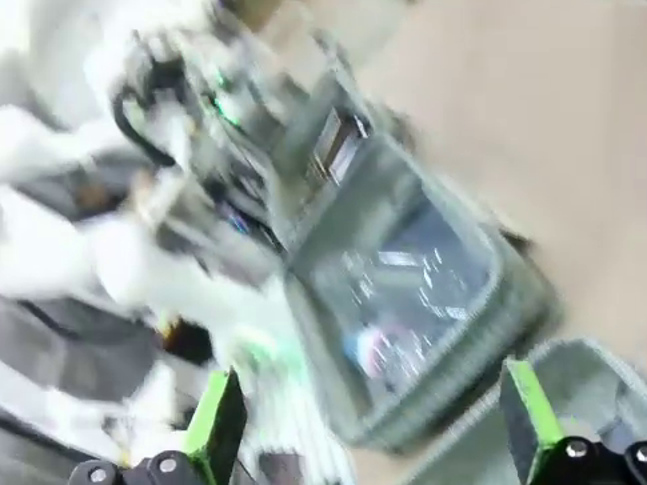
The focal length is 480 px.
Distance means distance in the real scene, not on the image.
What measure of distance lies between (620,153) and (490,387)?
24.9cm

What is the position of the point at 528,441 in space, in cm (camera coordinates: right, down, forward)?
(4.9, 4.8, 10.2)

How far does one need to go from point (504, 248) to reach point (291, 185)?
1.874 ft

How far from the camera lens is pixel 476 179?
53.9 centimetres

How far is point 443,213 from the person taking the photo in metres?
0.535

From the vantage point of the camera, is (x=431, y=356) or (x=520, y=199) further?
(x=520, y=199)

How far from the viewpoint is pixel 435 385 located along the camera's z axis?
1.185 ft

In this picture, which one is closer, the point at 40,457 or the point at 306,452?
the point at 306,452

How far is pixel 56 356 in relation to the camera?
3.050 metres

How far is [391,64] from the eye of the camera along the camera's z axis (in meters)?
0.871

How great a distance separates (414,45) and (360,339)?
0.603m

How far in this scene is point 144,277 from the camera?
0.824 m

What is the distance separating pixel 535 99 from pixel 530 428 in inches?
19.92

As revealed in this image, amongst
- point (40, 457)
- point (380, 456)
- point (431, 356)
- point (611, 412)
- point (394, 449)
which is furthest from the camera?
point (40, 457)

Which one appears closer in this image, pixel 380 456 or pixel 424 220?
pixel 380 456

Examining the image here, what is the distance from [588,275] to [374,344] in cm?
20.7

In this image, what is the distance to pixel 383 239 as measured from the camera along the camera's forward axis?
1.969ft

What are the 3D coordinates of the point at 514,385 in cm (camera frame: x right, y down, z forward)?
(5.1, 3.9, 11.9)

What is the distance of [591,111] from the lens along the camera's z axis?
0.437m

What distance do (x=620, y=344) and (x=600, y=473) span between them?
0.291m

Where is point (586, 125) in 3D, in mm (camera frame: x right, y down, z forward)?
(269, -122, 437)

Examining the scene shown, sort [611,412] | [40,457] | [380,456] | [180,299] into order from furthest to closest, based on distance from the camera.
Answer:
1. [40,457]
2. [180,299]
3. [380,456]
4. [611,412]

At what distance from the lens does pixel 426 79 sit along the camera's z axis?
739mm
